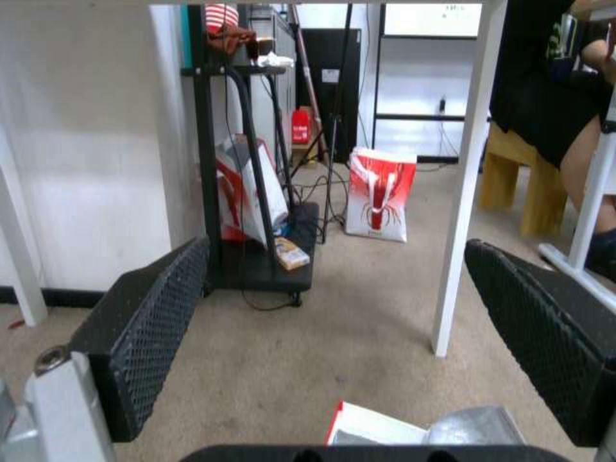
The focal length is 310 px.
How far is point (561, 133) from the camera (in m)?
1.333
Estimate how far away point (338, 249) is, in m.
1.363
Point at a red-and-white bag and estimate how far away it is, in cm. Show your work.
Position in the image: (382, 175)
Opposite edges: (350, 190), (407, 198)
Span in the image = √((407 - 350)² + (198 - 190)²) = 58 px
Real span ≈ 25.5 cm
Depth = focal length · real span / span in the image = 310 · 25.5 / 58 = 136.3 cm
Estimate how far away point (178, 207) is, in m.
0.976
